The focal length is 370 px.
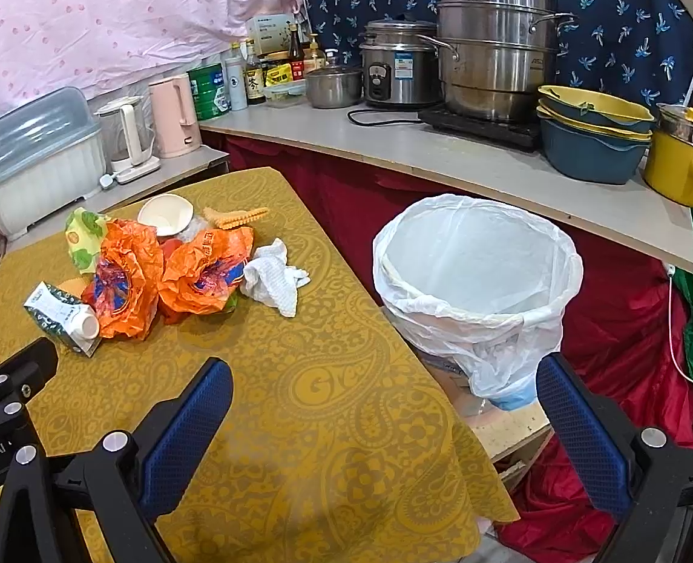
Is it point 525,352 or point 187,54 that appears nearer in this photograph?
point 525,352

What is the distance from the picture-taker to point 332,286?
427 millimetres

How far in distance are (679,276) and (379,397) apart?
0.626 m

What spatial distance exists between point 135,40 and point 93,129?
383mm

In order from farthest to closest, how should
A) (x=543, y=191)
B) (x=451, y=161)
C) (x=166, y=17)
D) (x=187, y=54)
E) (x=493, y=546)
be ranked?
(x=187, y=54) → (x=166, y=17) → (x=493, y=546) → (x=451, y=161) → (x=543, y=191)

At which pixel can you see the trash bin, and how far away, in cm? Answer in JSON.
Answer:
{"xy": [476, 286], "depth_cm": 57.9}

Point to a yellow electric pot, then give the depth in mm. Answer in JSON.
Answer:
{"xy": [684, 164], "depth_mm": 436}

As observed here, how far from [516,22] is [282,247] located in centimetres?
60.7

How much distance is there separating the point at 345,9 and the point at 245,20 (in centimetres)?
39.9

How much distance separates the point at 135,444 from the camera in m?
0.073

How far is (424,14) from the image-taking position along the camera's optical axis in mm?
975

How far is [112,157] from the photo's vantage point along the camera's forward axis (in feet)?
2.973

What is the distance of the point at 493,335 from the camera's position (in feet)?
1.137

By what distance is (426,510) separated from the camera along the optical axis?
10.03 inches

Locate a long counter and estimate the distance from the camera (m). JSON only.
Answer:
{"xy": [445, 158], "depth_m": 0.646}

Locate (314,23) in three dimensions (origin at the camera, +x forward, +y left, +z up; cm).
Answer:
(130.9, 16.5, 107.4)

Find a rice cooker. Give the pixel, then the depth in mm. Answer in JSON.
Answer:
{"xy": [400, 65], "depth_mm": 873}

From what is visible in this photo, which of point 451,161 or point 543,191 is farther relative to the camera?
point 451,161

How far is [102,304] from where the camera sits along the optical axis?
37.4 cm

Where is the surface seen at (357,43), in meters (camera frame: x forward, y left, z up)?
(1.246, -0.021, 0.919)

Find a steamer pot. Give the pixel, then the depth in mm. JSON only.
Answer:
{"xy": [497, 49], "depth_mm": 590}

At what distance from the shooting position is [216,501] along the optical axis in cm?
23.8
